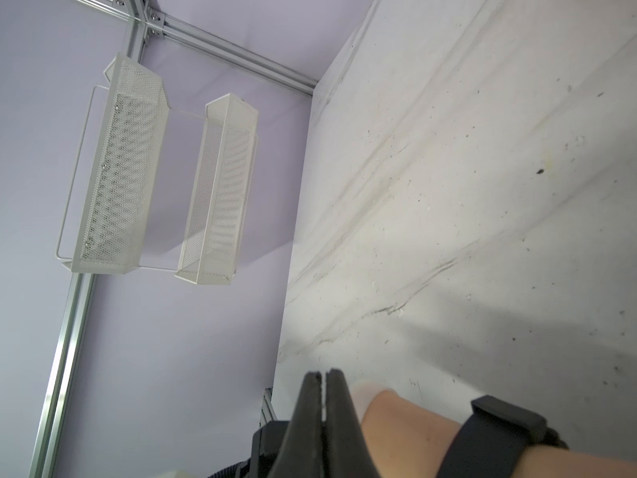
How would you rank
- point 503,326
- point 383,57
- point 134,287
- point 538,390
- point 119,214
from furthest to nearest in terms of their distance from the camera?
point 134,287
point 119,214
point 383,57
point 503,326
point 538,390

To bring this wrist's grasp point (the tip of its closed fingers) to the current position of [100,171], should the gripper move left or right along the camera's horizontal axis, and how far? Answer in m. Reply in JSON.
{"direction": "left", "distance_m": 0.353}

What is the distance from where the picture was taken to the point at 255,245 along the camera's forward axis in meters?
0.661

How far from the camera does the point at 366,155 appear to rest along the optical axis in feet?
1.217

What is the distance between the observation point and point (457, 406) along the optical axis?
0.643 feet

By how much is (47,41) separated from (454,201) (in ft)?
2.509

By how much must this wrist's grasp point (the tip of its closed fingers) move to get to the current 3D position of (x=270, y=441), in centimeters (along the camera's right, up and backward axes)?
(-3.4, -7.9, -8.7)

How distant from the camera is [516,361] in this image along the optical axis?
0.540ft

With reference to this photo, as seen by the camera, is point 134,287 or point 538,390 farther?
point 134,287

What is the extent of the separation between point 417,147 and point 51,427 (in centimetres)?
74.6

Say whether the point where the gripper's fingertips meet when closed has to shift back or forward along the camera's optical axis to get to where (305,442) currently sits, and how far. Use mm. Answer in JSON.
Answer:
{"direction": "back", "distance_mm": 33}

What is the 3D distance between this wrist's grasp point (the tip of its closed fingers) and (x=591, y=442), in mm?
142

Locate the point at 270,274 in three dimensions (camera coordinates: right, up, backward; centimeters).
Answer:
(-12.0, -8.1, -67.3)

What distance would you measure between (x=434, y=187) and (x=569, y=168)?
0.101 meters

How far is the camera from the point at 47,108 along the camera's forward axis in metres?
0.507

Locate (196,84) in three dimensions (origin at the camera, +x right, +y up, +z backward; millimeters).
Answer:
(-281, 333, -614)

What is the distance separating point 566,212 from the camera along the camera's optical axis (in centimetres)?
15.1

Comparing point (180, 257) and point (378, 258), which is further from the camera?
point (180, 257)

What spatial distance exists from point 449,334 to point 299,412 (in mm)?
175

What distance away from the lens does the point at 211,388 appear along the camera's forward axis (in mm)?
619

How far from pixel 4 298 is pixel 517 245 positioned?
765mm

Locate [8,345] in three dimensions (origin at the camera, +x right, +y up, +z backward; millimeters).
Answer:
(-554, -178, -487)

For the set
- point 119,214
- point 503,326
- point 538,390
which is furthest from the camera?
point 119,214

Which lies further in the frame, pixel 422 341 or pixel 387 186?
pixel 387 186

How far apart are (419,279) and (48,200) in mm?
664

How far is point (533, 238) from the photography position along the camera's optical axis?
0.538 ft

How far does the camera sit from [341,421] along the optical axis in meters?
0.069
